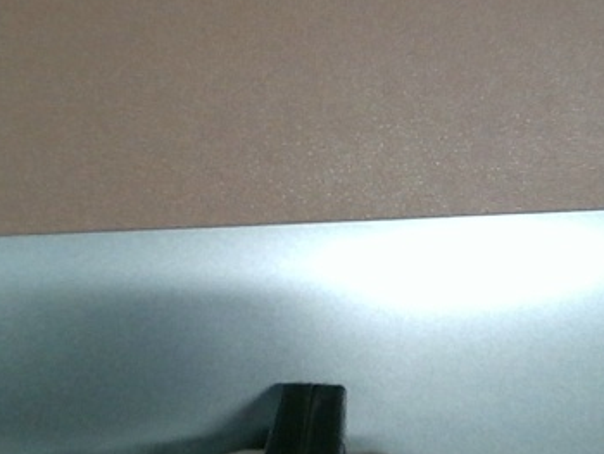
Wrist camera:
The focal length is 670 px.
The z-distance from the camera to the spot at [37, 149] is 6.8 inches.
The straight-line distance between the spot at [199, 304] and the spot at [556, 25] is 5.0 inches.
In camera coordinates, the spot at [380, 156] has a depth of 7.1 inches.
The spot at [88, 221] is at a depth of 6.8 inches.
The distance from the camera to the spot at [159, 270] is 6.6 inches.
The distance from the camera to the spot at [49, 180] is 6.8 inches.
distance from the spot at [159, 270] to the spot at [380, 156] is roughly 2.5 inches
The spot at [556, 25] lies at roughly 7.3 inches from the camera.
